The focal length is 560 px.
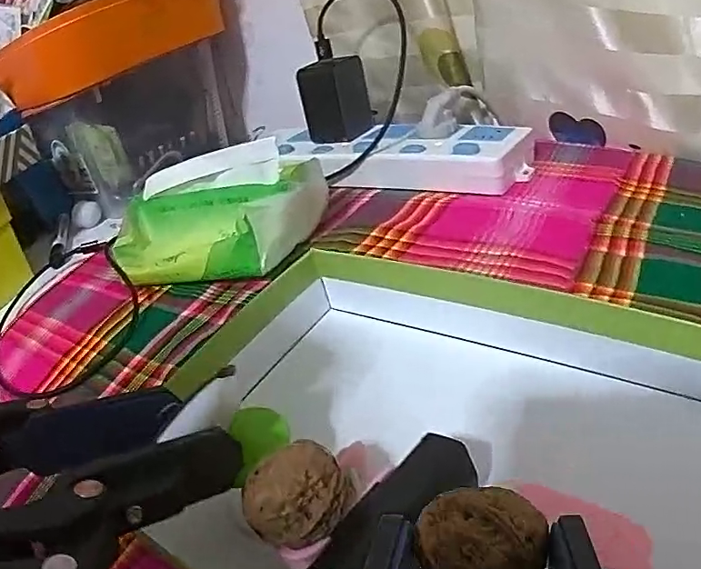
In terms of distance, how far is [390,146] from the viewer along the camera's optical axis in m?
0.411

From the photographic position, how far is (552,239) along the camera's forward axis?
301 millimetres

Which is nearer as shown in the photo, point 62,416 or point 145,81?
point 62,416

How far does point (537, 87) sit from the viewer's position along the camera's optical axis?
410 millimetres

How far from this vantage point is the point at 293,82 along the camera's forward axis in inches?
22.74

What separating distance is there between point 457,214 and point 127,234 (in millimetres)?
225

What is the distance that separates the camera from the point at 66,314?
375 mm

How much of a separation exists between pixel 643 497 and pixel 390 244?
0.695 ft

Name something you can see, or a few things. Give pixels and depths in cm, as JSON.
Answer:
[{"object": "black bar", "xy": [429, 479], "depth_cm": 15.2}, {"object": "walnut", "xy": [481, 543], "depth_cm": 10.1}, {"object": "box", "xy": [661, 334], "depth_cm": 17.3}]

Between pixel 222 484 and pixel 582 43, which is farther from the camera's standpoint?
pixel 582 43

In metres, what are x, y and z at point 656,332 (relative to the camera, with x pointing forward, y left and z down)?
(0.173, -0.106, 0.014)

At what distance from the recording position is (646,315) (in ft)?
0.569

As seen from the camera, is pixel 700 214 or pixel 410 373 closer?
pixel 410 373

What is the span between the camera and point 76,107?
484 millimetres

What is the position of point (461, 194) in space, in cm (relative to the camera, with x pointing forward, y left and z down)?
(37.3, -7.3, -6.2)

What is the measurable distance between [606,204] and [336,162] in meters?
0.198

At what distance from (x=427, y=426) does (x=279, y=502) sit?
8.0cm

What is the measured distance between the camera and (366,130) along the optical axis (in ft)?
1.499
